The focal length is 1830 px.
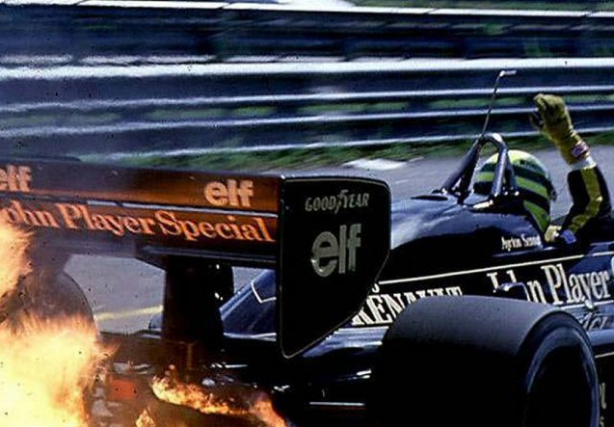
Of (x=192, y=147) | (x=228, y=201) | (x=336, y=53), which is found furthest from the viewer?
(x=336, y=53)

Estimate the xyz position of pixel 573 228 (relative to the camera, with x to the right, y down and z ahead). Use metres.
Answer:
(1.12, 0.07, 7.66)

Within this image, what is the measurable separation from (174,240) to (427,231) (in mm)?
1418

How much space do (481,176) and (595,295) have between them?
0.68 meters

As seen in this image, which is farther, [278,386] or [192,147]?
[192,147]

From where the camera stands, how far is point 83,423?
5.79m

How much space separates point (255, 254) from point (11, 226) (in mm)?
950

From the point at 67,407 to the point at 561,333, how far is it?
156 centimetres

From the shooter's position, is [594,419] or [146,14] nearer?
[594,419]

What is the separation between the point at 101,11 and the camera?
1493 cm

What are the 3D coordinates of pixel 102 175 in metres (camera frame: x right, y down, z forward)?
(-0.64, -0.12, 5.84)

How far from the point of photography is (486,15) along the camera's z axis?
24.0 m

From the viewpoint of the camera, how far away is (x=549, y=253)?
7.30m

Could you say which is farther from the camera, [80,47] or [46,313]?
[80,47]

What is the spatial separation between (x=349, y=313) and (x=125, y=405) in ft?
2.55

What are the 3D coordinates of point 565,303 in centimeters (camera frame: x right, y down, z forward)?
(103, 36, 729)

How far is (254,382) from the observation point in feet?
20.3

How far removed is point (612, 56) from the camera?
2447cm

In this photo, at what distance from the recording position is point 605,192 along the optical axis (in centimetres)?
785

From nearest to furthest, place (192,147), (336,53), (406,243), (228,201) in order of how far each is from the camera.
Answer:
(228,201), (406,243), (192,147), (336,53)

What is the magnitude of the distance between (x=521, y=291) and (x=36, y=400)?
2156 millimetres

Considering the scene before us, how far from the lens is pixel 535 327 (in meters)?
5.63

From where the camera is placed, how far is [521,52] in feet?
83.8
